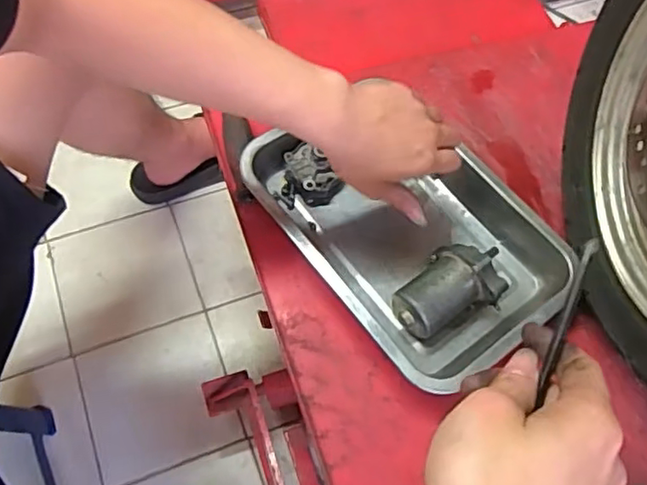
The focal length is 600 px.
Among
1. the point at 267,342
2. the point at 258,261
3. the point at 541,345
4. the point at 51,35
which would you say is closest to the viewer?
the point at 541,345

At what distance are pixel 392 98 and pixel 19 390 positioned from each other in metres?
0.667

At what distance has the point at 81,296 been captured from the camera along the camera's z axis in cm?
90.5

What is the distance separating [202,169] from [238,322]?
0.864 feet

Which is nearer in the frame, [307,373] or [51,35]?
[51,35]

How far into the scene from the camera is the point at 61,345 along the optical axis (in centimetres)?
86.2

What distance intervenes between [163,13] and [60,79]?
0.556ft

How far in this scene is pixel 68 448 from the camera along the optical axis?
0.811 m

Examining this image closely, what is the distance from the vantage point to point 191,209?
3.239 ft

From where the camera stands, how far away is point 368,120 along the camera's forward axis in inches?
18.68

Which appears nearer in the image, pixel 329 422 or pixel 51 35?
pixel 51 35

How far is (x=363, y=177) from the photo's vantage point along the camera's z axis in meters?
0.501

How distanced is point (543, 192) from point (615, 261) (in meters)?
0.134

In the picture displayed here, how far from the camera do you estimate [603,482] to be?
262 mm

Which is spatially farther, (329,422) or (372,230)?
(372,230)

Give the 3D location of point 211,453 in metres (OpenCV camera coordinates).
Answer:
(-0.151, 0.284, 0.814)

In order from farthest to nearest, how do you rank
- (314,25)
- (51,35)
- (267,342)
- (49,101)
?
(267,342), (314,25), (49,101), (51,35)

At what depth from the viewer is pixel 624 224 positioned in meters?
0.545

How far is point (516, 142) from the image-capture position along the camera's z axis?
26.99 inches

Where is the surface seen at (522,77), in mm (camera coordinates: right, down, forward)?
(239, -198, 732)

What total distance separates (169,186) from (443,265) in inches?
22.21

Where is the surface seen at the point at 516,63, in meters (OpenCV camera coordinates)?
(0.235, -0.219, 0.743)

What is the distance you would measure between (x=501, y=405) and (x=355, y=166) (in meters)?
0.261
